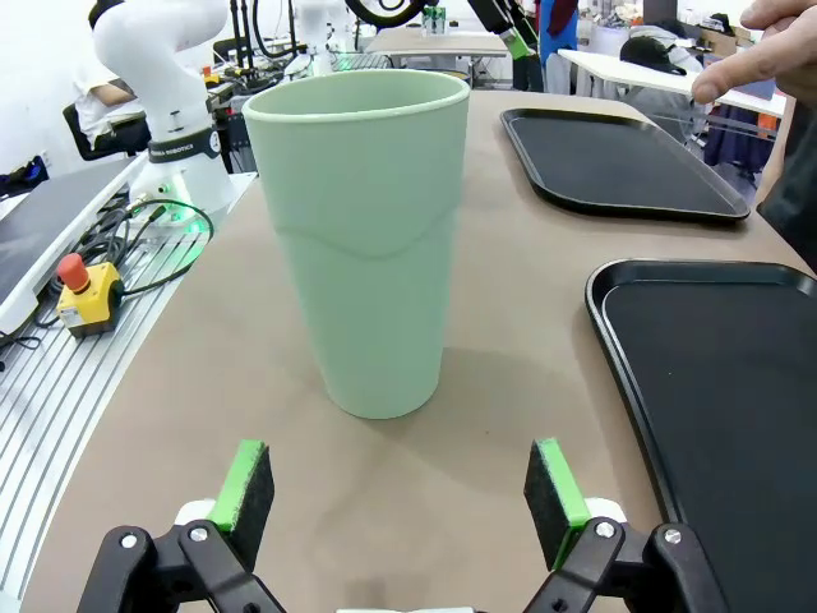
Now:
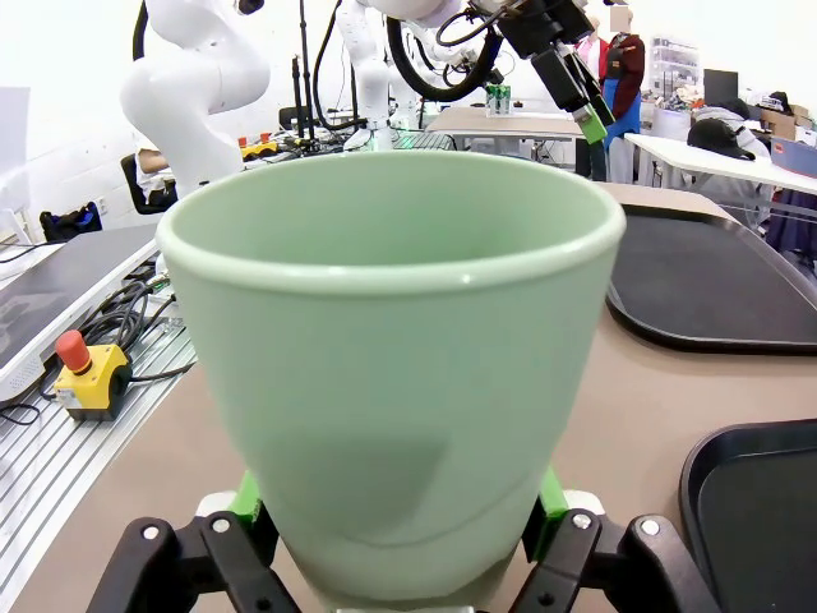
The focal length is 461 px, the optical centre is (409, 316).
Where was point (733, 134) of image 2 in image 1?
[665, 51]
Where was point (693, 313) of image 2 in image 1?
[605, 189]
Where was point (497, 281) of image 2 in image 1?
[447, 103]
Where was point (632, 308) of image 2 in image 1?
[551, 184]
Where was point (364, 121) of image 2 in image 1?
[304, 47]
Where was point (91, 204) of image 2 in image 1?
[37, 158]
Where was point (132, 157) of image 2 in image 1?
[73, 106]
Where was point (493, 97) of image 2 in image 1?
[429, 18]
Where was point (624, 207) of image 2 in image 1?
[551, 112]
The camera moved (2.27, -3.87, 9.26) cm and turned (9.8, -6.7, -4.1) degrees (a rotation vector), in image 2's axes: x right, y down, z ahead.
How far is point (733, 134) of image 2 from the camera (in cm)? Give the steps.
Match in image 1: (665, 51)
Lens distortion: too large to triangulate
Estimated depth ~ 120.1 cm
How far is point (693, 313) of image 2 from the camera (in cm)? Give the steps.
Match in image 1: (605, 189)
Lens distortion: too large to triangulate
Estimated depth ~ 33.9 cm
